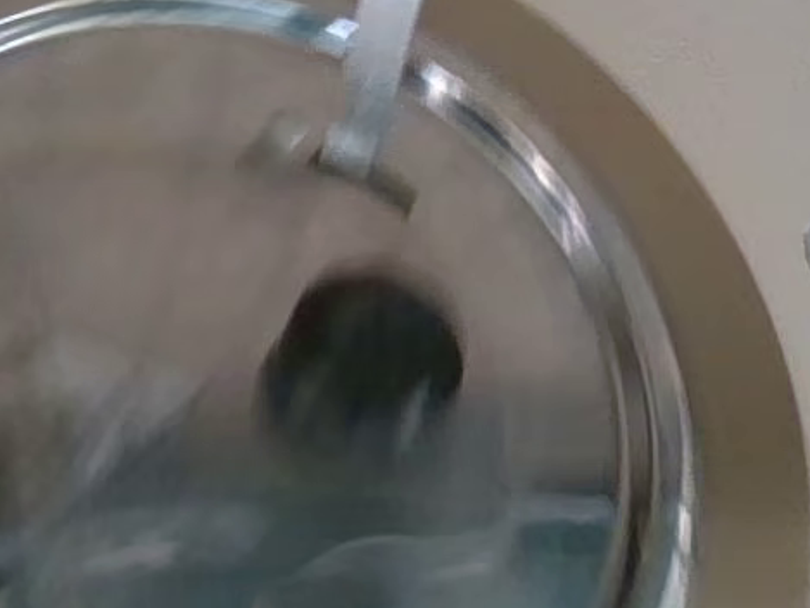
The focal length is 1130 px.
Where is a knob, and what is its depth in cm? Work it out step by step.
Pixel: (363, 361)
Endpoints: (286, 328), (443, 415)
Span in the image = sqrt((443 - 286)**2 + (415 - 328)**2) = 179 px
True span ~ 4.6 cm
Depth = focal length * true span / span in the image = 1130 * 4.6 / 179 = 29.0 cm
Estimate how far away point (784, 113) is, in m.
0.349
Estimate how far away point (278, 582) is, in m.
0.261
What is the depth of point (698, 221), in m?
0.322
